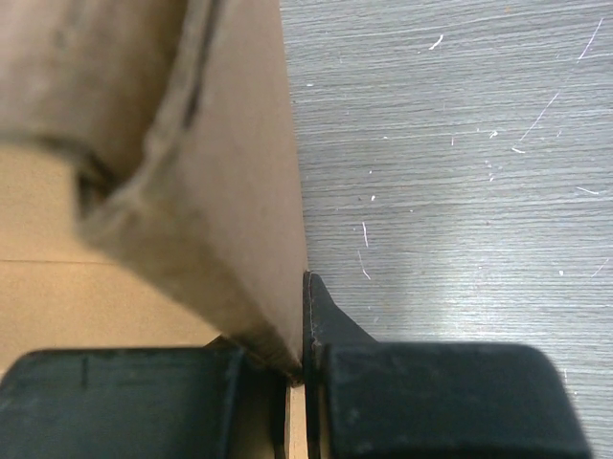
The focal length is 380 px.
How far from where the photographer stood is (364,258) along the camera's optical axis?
25.2 cm

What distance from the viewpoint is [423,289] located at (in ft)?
0.805

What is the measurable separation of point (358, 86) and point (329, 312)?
0.200m

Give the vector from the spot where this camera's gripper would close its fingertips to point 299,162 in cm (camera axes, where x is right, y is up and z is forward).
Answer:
(0.1, 6.8, 11.2)

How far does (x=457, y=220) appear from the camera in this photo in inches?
9.59

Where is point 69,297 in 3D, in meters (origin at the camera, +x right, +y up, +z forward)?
(-0.153, -0.042, 0.245)

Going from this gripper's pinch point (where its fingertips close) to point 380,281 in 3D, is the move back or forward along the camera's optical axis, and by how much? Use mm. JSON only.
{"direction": "forward", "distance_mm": 101}

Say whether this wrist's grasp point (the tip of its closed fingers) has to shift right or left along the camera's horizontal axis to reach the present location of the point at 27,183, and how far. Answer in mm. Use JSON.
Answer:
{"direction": "left", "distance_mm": 172}

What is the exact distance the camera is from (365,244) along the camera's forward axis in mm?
253

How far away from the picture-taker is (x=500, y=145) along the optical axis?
0.790 ft

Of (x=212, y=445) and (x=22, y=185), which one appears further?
(x=22, y=185)

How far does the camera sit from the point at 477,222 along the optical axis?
0.241 m

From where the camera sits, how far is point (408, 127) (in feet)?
0.822

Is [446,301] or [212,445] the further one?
[446,301]

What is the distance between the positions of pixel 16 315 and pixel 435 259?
0.278 meters

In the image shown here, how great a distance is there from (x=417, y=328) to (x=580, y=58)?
0.656 feet

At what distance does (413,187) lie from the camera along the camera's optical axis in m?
0.249

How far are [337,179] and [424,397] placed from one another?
23.2 cm

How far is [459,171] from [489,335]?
0.107m

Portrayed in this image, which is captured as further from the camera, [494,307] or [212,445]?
[494,307]

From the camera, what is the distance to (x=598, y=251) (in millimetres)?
230

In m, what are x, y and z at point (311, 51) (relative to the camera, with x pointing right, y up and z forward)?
(0.007, 0.129, 0.263)

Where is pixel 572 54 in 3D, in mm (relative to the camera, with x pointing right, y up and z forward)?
(172, 114, 236)

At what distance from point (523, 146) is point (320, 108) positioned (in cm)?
13.4

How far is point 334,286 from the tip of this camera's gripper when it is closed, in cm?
11.0
